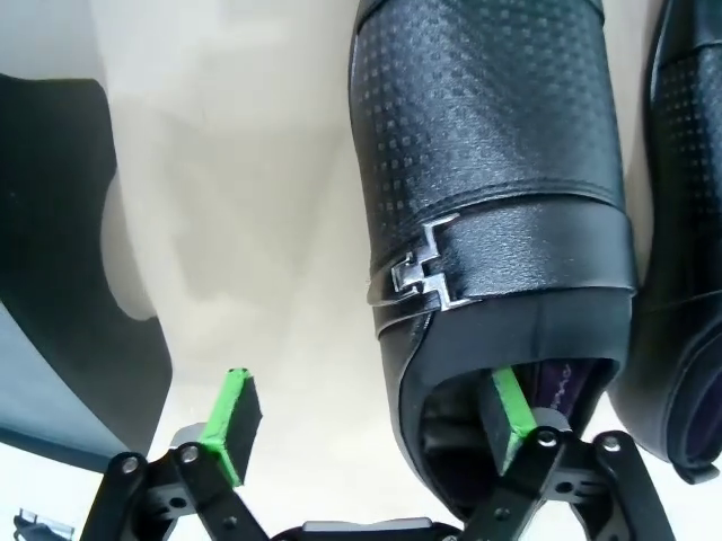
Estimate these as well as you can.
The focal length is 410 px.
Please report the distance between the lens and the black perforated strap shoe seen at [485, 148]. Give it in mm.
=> 99
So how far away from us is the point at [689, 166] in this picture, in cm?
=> 12.7
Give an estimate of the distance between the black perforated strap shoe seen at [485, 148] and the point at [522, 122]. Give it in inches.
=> 0.5
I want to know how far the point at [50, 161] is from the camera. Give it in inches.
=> 4.3
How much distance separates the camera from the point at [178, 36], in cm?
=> 13.1
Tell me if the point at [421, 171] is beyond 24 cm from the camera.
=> no
